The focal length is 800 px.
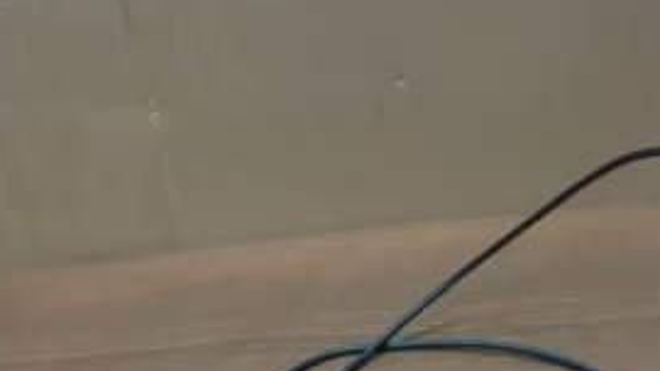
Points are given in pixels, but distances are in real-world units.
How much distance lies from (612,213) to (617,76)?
9.9 centimetres

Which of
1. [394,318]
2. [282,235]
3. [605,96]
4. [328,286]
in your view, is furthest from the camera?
[282,235]

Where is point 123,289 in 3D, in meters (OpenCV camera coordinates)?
(-0.158, 0.080, 0.594)

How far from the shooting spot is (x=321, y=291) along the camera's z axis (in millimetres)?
546

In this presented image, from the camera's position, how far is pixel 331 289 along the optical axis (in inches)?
21.57

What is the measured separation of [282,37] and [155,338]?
23.8cm

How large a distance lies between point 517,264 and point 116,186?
320 mm

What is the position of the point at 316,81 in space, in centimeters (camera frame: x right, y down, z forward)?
(-1.1, -7.7, 60.5)

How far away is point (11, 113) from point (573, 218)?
1.454 feet

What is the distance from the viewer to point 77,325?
548 millimetres

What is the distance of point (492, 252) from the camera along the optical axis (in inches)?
22.12

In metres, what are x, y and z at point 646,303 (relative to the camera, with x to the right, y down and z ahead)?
(0.186, 0.071, 0.475)

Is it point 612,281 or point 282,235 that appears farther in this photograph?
point 282,235

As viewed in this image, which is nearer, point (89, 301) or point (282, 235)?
point (89, 301)

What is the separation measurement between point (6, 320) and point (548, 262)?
391 millimetres

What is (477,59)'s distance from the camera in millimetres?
593

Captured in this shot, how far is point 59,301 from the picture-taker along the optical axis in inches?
23.08

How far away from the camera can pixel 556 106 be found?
60.2cm

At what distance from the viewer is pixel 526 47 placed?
0.589 meters

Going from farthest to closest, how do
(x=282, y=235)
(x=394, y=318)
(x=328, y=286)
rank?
(x=282, y=235) → (x=328, y=286) → (x=394, y=318)

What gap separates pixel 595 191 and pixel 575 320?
17.9cm

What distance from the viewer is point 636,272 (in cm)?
51.5

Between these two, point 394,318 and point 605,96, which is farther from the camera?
point 605,96
